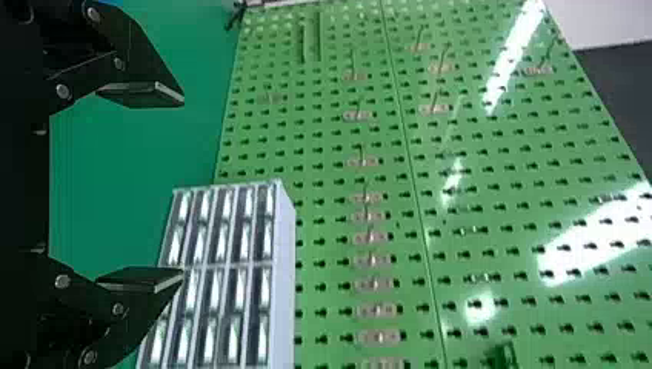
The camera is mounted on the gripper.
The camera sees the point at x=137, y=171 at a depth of 565 mm.
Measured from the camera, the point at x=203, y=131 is 817 mm away.
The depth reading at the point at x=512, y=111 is 840 mm.
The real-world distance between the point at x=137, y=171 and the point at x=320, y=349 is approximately 462 mm.
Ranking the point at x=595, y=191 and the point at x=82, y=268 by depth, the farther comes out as the point at x=595, y=191.
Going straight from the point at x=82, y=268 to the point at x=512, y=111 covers 943 mm.
